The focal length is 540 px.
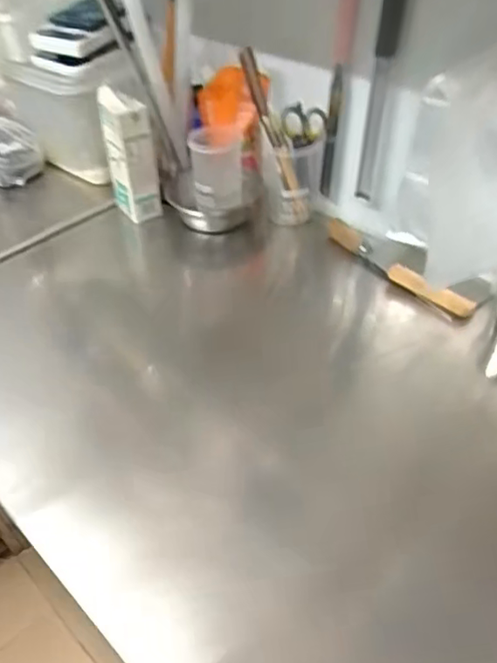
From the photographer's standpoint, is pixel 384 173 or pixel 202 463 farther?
pixel 202 463

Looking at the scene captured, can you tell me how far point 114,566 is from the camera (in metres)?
1.348

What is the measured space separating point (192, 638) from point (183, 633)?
0.027 metres

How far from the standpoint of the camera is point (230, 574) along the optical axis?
1.306 metres

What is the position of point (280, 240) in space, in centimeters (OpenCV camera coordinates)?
(5.9, -15.5, 114.0)

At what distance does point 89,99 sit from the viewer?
44.98 inches

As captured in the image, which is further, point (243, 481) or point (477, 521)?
point (243, 481)

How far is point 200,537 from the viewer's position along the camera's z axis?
1.342 meters

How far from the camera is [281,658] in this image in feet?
3.884

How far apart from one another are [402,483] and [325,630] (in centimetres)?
41.4

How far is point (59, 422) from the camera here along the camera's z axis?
4.526 ft

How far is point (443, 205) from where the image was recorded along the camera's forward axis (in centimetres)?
87.5

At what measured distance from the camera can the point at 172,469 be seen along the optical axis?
1381 millimetres

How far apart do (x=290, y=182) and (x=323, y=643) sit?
1.003 metres

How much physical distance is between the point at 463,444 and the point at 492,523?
0.529 feet

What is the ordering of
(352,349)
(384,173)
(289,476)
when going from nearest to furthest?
(384,173) < (352,349) < (289,476)

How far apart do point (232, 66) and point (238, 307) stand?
415 millimetres

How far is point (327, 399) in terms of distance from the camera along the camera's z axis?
1.200m

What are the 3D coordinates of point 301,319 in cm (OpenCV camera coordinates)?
(10.8, -0.9, 118.1)

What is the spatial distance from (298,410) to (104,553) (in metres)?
0.668

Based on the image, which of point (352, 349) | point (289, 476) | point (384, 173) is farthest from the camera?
point (289, 476)

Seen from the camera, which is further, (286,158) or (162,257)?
(162,257)

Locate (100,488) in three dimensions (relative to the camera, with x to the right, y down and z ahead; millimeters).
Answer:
(-404, 429, 1392)
